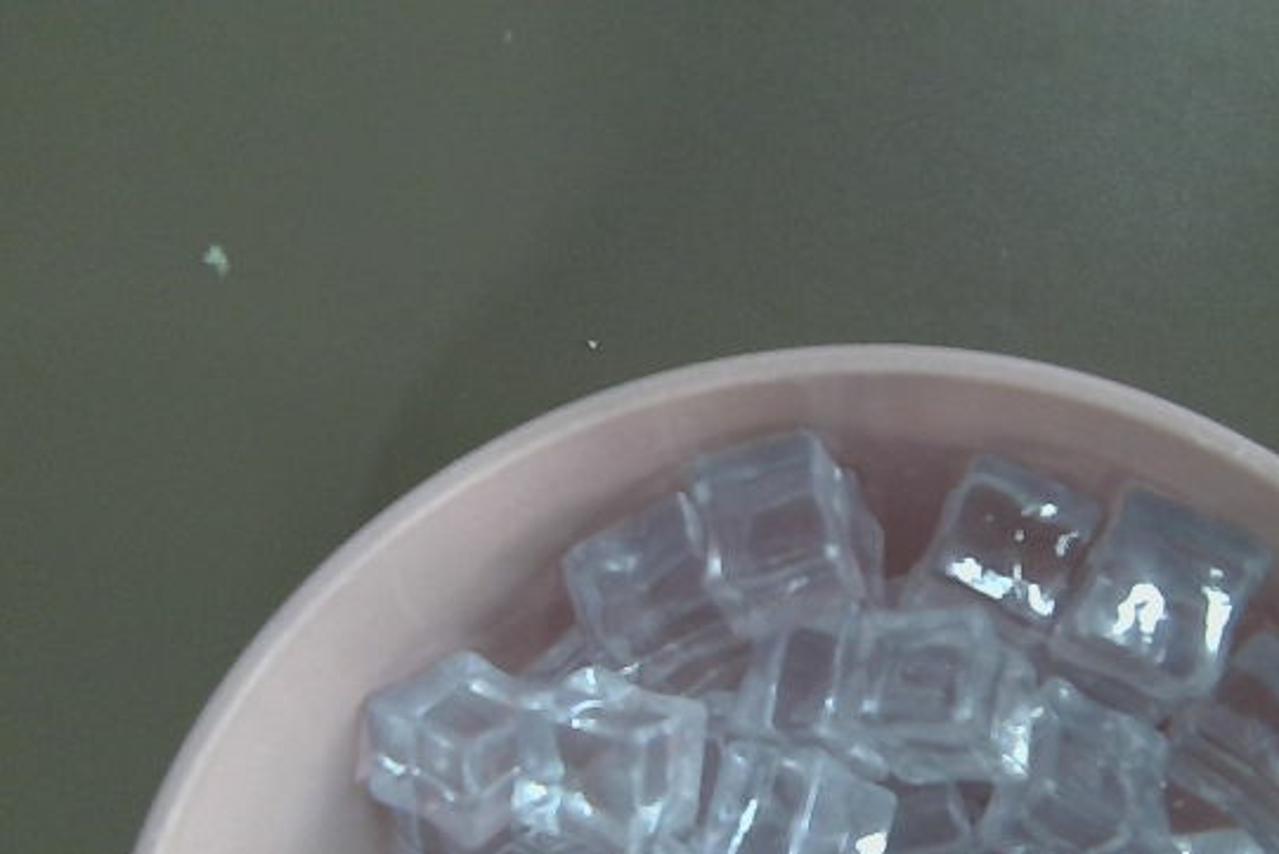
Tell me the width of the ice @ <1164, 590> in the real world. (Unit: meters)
0.022 meters
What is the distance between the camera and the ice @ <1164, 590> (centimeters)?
15.5 centimeters
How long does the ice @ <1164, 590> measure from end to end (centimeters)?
3.2 centimeters
